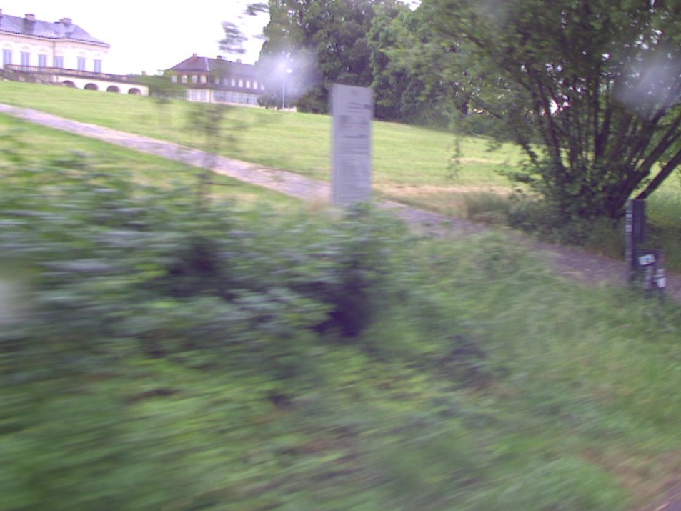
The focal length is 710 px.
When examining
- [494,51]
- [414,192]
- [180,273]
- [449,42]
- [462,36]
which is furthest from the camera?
[414,192]

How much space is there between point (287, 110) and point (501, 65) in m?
6.14

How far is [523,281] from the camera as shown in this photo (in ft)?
23.3

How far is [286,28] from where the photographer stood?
5805 millimetres

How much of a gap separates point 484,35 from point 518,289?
548 cm

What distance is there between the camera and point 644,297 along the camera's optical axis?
6651 mm

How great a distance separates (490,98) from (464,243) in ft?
27.0

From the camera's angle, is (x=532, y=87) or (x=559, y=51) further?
(x=532, y=87)

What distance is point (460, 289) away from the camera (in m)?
6.79

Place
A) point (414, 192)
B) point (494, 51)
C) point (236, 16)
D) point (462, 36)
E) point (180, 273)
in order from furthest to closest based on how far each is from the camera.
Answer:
point (414, 192) → point (462, 36) → point (494, 51) → point (236, 16) → point (180, 273)

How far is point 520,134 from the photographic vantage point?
1189 centimetres

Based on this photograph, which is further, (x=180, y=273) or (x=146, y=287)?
(x=180, y=273)

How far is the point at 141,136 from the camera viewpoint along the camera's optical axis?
1794 centimetres

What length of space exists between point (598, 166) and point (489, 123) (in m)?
2.33

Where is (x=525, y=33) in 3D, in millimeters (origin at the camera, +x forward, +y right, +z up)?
(9993, 2702, 3087)

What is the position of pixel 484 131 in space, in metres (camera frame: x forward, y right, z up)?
(12.54, 2.60, 2.13)

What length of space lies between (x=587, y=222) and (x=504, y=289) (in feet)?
14.9

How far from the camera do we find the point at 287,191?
12054mm

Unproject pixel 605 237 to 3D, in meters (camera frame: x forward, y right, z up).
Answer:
(10.16, 3.84, 0.24)

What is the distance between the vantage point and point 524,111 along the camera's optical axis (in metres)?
12.0

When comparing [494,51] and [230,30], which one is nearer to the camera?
[230,30]

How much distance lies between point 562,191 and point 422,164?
8.13m

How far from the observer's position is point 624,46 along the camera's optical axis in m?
9.82
